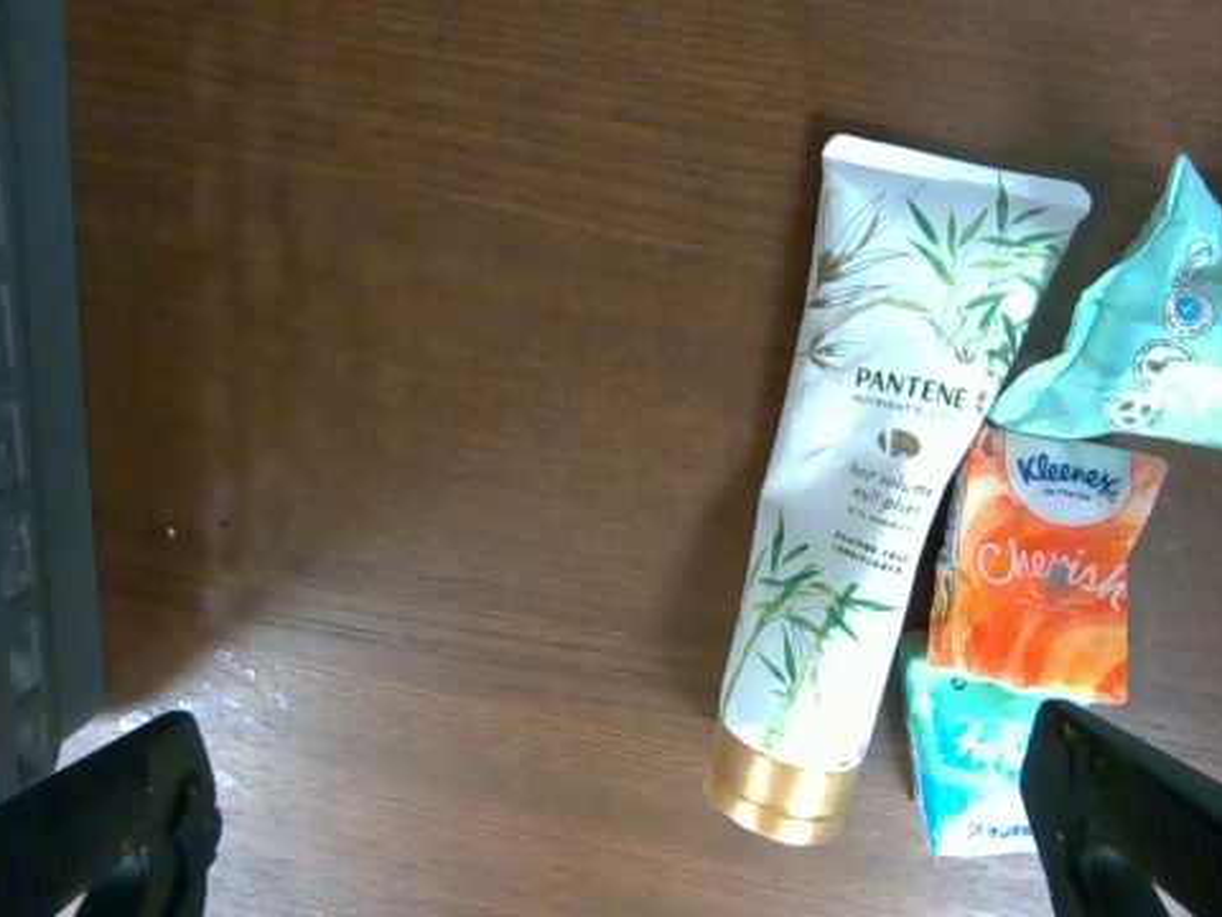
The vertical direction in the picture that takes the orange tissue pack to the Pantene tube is up.
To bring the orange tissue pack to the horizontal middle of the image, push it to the left.
